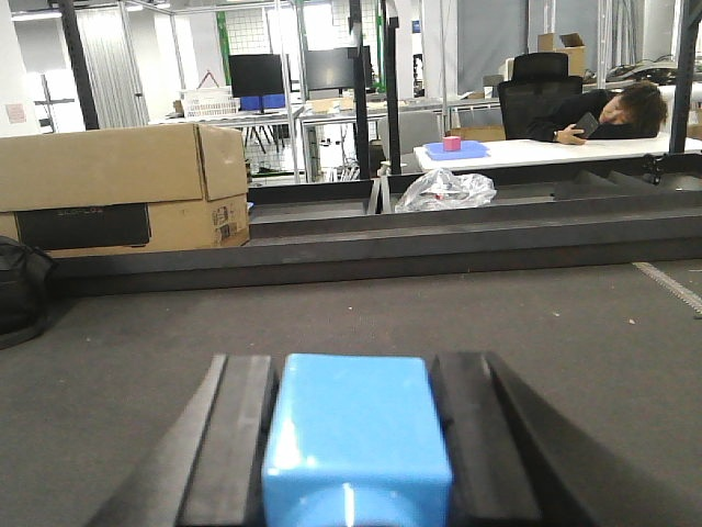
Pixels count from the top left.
<question>camera to the light blue block located at (354, 423) distance pls
Measure in millimeters. Roughly is fine. Number only.</question>
<answer>85</answer>
<question>camera to pixel (452, 391) distance pls
Measure in millimeters. Roughly is fine. Number only.</question>
<answer>95</answer>
<question>camera to pixel (312, 232) distance pls
Measure in millimeters. Roughly is fine. Number only.</question>
<answer>1135</answer>
<question>camera to pixel (625, 269) distance pls
Measure in millimeters. Roughly is fine. Number only.</question>
<answer>884</answer>
<question>camera to pixel (551, 360) distance pls
Measure in millimeters. Roughly is fine. Number only.</question>
<answer>650</answer>
<question>camera to pixel (208, 256) distance pls
Measure in millimeters. Roughly is fine. Number only.</question>
<answer>935</answer>
